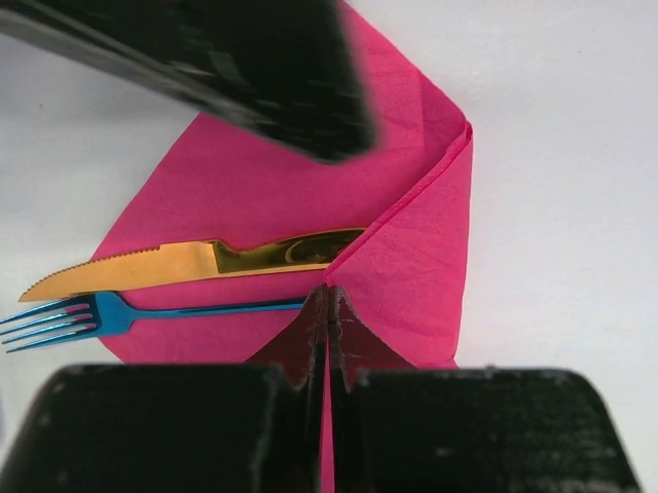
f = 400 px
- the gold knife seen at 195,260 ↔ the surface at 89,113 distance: 0.088 m
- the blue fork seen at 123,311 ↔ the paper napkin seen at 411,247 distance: 0.148 m
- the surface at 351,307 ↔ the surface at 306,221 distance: 0.072 m
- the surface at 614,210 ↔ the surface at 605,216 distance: 0.004 m
